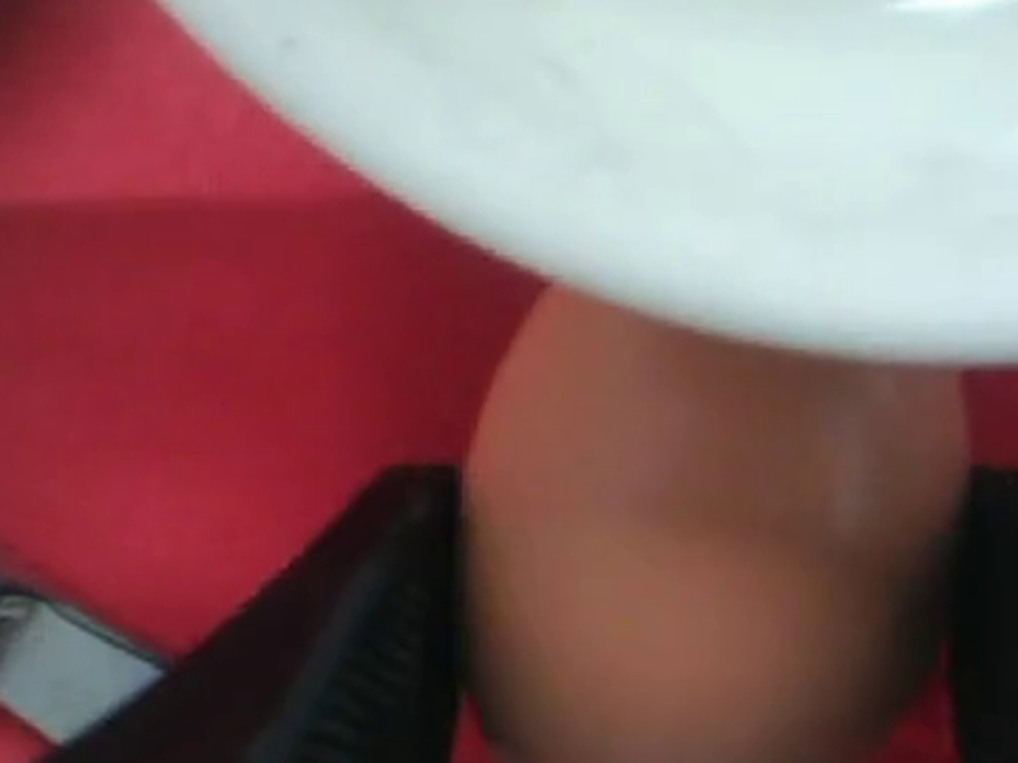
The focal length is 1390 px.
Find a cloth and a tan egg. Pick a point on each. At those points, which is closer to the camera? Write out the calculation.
Cloth: at (120, 333), depth ~ 13.6 cm
Tan egg: at (713, 523), depth ~ 10.5 cm
Depths: 10.5 < 13.6
Closer to the camera: tan egg
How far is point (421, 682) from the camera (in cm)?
10.1
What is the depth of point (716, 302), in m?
0.084
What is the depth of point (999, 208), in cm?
9.6
